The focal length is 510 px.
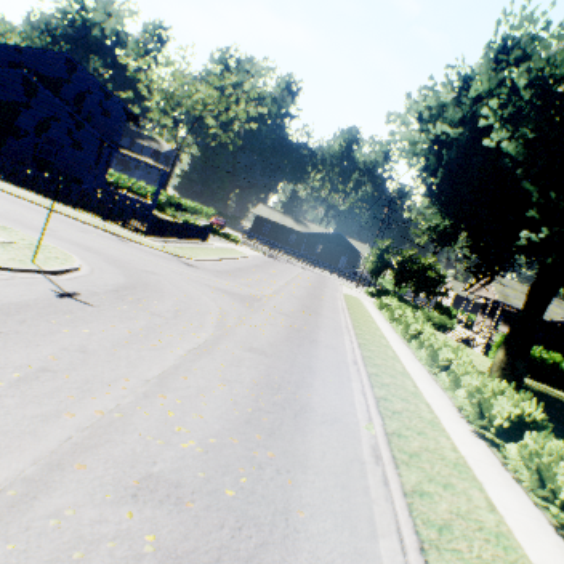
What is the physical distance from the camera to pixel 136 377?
9089 millimetres

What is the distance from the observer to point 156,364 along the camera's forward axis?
33.0 ft

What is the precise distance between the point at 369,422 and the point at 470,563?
16.3 feet

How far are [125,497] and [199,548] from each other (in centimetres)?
101

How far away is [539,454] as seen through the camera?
33.5 ft

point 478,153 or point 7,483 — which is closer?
point 7,483

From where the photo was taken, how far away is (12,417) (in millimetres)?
6481

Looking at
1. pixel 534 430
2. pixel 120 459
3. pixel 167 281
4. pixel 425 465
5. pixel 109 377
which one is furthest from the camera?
pixel 167 281

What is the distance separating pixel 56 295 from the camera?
12284mm

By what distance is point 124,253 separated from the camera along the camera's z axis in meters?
21.9

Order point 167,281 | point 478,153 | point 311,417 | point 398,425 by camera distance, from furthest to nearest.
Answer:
point 478,153 → point 167,281 → point 398,425 → point 311,417

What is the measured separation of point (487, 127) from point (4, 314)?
74.6ft

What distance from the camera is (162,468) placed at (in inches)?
253

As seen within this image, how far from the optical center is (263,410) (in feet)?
31.6

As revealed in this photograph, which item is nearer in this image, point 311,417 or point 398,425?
point 311,417

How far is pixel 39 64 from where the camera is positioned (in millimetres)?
44431

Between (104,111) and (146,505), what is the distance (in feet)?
150

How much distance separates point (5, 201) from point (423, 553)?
23655 millimetres

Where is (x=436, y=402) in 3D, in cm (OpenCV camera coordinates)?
(481, 376, 1522)

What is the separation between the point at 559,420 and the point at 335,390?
560 inches

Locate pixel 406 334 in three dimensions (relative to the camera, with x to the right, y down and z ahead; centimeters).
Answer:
(716, 302, 2842)

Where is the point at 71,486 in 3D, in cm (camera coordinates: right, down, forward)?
(-212, 212, 552)
